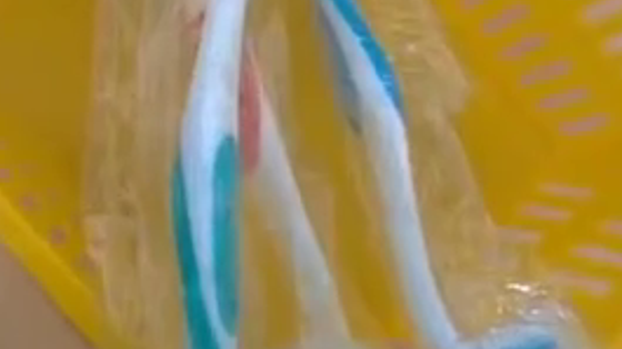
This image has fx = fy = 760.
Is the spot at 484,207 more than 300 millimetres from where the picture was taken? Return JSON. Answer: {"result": false}
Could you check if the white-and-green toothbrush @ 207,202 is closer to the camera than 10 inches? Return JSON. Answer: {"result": true}
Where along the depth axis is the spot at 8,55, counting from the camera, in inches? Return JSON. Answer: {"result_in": 6.2}
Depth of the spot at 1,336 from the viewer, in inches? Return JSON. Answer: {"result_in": 6.2}
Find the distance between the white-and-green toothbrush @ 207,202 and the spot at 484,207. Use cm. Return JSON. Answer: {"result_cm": 9.2}
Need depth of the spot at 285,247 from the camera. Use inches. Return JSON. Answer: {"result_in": 4.8}
